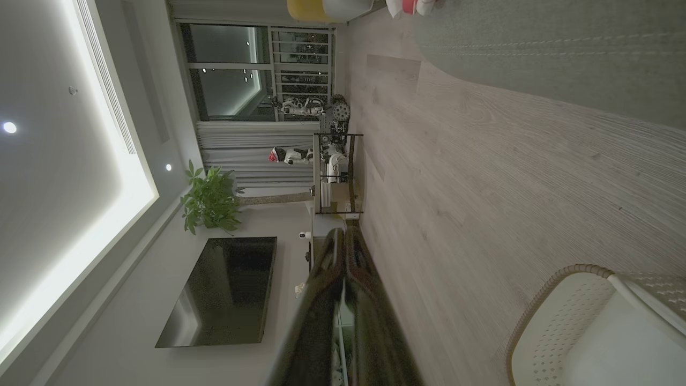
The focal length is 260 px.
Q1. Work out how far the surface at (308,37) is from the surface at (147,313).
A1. approximately 3.71 metres

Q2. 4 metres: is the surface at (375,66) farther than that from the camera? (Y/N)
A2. N

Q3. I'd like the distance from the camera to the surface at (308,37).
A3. approximately 3.66 metres

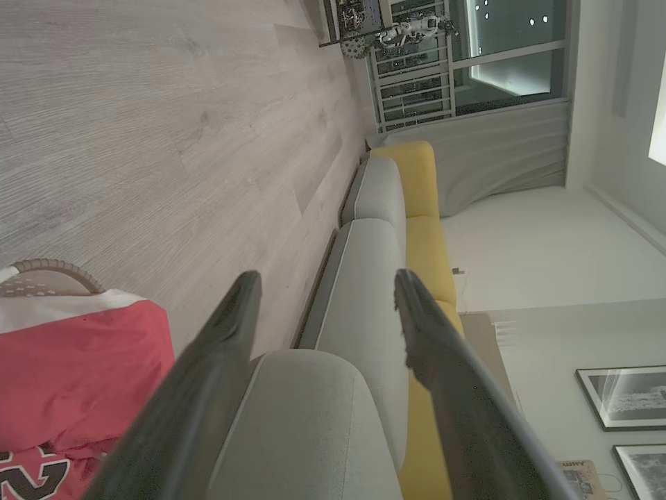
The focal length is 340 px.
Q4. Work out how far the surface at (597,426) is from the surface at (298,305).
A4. approximately 1.96 metres

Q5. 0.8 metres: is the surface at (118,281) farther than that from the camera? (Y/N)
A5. N

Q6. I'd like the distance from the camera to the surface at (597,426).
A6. approximately 1.93 metres

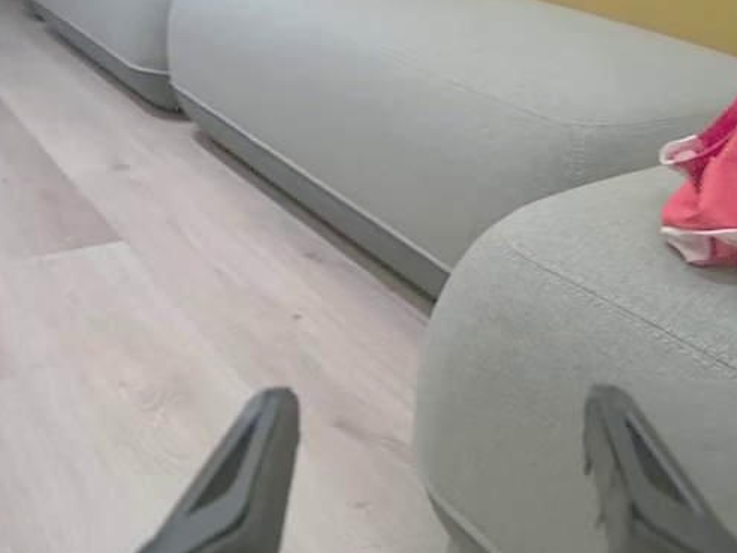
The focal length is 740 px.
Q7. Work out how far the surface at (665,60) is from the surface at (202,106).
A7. approximately 0.95 metres

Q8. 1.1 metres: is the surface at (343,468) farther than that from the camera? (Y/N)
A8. N

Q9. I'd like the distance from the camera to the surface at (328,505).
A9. approximately 0.74 metres

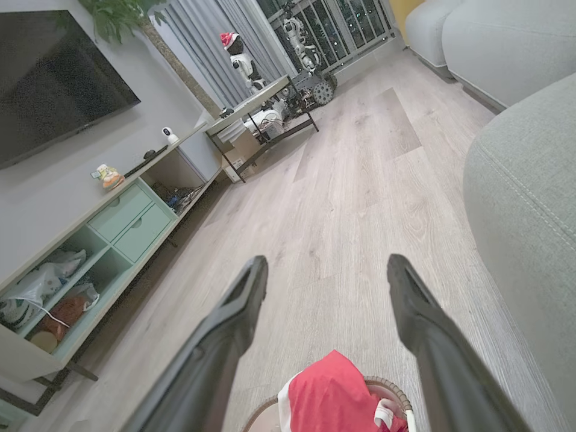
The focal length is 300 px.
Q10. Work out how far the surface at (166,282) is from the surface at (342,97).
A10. approximately 2.32 metres

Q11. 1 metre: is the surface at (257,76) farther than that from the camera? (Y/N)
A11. Y

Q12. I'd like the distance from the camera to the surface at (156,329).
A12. approximately 1.39 metres

